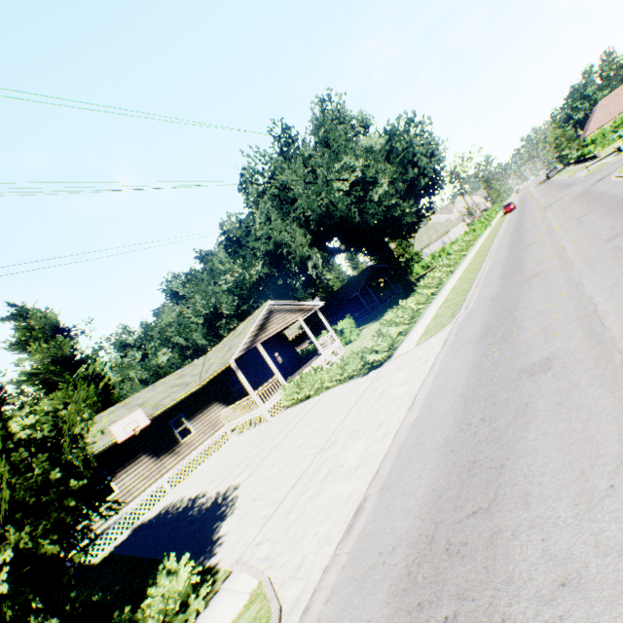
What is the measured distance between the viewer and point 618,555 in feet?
10.1

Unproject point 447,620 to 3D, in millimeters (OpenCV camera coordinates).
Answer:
(1522, 3463, 3490)

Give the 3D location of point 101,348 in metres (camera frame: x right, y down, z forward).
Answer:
(-30.14, 5.38, 44.75)

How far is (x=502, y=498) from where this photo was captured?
444 centimetres

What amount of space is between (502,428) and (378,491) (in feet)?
8.91

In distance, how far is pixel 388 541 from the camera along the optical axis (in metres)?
5.02

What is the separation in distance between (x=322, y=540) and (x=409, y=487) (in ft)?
6.50

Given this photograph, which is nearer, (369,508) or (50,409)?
(369,508)

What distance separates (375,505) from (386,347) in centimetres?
1024

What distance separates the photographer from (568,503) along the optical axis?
151 inches

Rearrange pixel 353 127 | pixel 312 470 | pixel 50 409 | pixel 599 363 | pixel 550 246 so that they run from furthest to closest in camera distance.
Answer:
pixel 353 127 > pixel 550 246 > pixel 312 470 > pixel 50 409 > pixel 599 363

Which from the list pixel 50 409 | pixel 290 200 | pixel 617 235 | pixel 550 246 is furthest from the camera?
pixel 290 200

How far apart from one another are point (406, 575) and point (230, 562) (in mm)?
5145

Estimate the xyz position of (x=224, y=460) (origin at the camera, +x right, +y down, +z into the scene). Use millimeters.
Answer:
(-4925, 8447, 17609)

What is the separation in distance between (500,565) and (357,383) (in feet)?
37.3

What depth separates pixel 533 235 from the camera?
845 inches

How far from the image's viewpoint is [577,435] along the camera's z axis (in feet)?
15.2

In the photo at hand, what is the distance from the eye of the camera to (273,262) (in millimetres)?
40250

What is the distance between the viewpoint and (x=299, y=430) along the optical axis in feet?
45.4

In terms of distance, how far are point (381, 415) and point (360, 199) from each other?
69.2 feet

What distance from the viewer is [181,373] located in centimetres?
2573

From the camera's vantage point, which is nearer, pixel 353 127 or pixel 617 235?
pixel 617 235

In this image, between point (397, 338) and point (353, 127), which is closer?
point (397, 338)
